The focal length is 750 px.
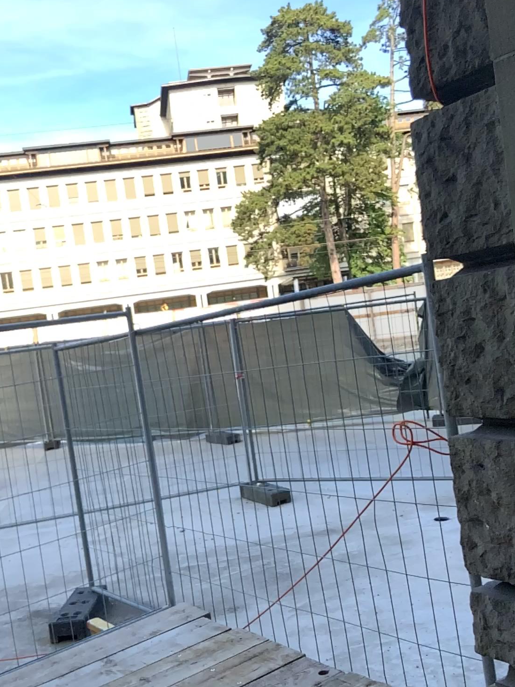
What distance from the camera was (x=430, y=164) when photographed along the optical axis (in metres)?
2.30

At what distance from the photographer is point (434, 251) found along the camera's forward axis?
2.38 m

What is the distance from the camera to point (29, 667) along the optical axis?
370 centimetres

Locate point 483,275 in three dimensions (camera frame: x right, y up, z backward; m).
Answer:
(0.66, 0.20, -2.22)

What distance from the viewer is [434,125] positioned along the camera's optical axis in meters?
2.28

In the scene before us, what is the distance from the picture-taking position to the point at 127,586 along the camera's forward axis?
4930 mm

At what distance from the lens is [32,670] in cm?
363

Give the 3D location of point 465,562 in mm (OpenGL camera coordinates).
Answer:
(660, -694, -2375)

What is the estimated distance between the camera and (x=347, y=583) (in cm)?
486

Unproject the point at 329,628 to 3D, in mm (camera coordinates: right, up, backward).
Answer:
(424, -1674, -4365)

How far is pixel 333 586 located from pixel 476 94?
3.52 m

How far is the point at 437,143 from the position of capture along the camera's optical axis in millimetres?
2276

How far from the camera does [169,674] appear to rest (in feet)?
11.2
